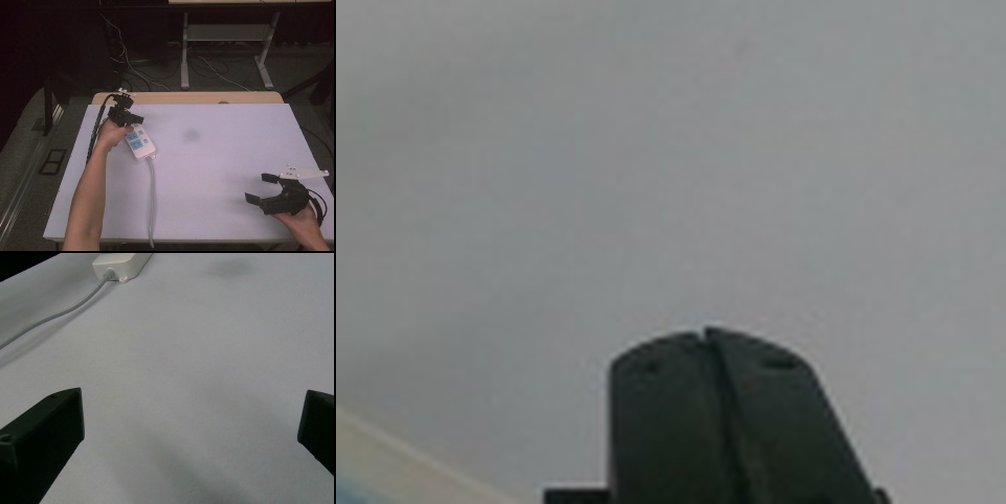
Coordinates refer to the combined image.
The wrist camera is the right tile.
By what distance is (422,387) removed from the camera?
0.18 metres

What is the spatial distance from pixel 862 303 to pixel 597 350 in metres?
0.05

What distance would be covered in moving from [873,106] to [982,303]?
0.04 m

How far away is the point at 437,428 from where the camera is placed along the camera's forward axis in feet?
0.57

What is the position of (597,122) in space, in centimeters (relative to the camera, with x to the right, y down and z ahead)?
(-1.4, -2.3, 20.8)

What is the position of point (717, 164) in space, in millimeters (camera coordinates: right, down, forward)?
(8, -16, 210)

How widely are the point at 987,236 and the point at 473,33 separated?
10.3 centimetres

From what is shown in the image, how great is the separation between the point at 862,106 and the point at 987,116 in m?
0.03

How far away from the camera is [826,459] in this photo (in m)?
0.09

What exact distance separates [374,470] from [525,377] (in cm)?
4.4

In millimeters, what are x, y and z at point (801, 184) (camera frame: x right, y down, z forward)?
(23, -12, 211)

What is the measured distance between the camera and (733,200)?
0.678 feet

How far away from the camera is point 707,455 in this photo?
3.49 inches

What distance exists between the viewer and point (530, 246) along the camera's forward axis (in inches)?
7.60

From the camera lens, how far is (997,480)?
19.2 cm

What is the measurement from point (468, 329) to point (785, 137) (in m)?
0.07

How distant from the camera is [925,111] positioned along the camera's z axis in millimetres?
226

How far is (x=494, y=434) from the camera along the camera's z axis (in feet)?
0.58
